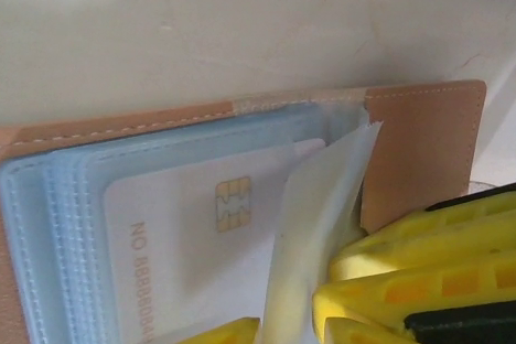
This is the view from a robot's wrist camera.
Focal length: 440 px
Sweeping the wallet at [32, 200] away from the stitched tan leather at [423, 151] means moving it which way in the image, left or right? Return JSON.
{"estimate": "left"}
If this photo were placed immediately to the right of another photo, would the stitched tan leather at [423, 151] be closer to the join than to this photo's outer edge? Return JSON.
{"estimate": "no"}
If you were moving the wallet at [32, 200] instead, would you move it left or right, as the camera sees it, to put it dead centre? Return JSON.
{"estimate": "right"}
